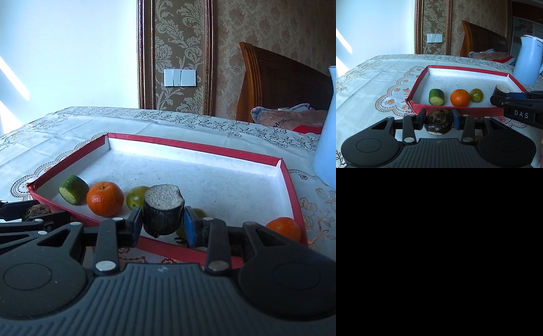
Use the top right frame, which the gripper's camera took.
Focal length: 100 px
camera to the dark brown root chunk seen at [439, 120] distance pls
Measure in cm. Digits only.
12

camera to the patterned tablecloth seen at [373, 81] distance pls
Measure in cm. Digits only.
30

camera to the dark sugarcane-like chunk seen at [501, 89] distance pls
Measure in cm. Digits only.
16

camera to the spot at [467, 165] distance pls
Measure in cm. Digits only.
4

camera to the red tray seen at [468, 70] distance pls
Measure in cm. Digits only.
34

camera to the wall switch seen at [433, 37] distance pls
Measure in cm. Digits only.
90

